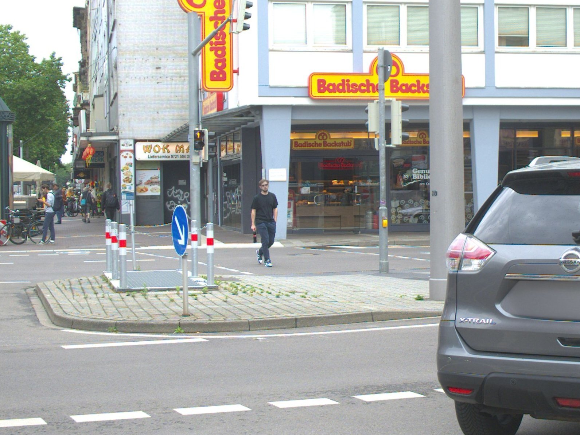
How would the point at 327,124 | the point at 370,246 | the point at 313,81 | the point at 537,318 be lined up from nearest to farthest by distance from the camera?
1. the point at 537,318
2. the point at 370,246
3. the point at 313,81
4. the point at 327,124

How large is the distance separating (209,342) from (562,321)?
281 inches

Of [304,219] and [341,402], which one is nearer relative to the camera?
[341,402]

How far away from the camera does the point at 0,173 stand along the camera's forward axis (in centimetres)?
3996

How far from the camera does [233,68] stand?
36.7 m

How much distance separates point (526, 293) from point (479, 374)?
492 mm

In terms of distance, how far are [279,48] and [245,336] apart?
22.2 m

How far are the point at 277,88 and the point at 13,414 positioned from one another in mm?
26547

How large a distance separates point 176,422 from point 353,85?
88.9ft

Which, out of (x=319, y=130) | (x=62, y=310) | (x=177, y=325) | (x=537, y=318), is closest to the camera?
(x=537, y=318)

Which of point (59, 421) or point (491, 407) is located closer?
point (491, 407)

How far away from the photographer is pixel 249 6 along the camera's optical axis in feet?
122

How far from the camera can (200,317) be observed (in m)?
14.4

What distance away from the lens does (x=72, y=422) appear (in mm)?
8382

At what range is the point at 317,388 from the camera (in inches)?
375

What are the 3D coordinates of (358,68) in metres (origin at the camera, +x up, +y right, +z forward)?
(4.15, 1.94, 35.04)

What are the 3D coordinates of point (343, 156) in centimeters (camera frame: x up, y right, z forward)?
(189, 167, 3899)

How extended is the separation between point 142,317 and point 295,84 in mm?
20955

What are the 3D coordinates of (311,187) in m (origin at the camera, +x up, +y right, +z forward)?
(0.92, 0.68, 39.13)

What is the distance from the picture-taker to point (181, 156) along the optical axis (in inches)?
1915

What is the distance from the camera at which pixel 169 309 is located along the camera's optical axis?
1554cm

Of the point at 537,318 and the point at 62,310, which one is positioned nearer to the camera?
the point at 537,318

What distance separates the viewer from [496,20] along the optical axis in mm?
35751
